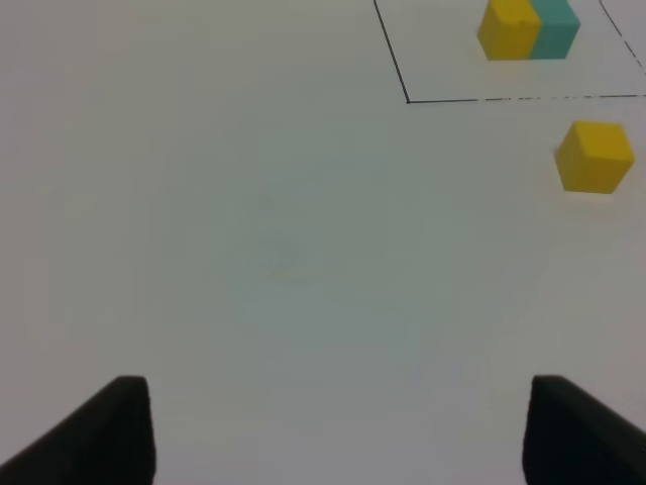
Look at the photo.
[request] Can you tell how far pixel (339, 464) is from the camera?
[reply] 349 mm.
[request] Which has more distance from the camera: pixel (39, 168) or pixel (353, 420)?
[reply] Pixel (39, 168).
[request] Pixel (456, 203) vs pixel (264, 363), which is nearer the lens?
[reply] Pixel (264, 363).
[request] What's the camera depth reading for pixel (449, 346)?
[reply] 399 mm.
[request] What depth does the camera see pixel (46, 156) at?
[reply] 479 mm.
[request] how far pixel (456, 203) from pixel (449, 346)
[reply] 125 mm.
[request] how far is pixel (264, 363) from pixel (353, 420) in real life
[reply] 65 mm.
